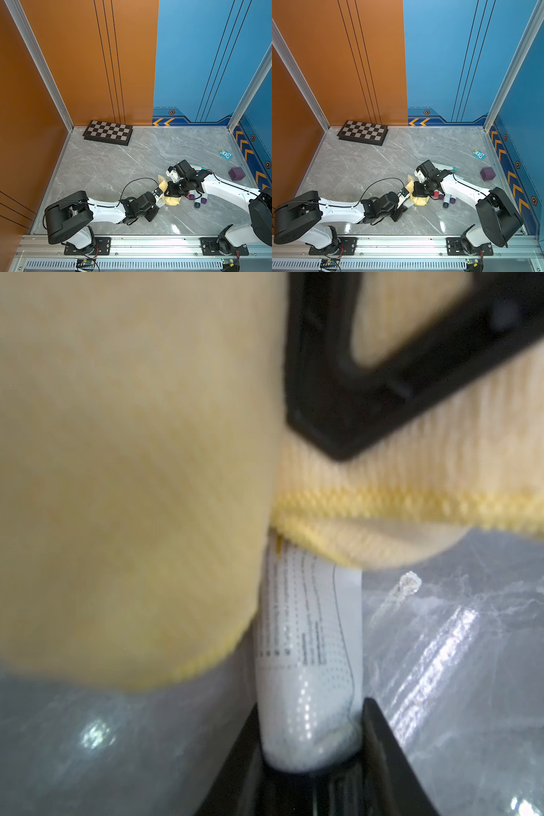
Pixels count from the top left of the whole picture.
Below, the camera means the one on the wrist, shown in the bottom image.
**Question:** For the fingers to point straight at the toothpaste tube at [309, 652], how much horizontal and vertical travel is needed? (in m)
**Answer:** Left by 0.002 meters / up by 0.025 meters.

**Question:** Camera distance of the toothpaste tube at [309, 652]? (in m)
**Answer:** 0.084 meters.

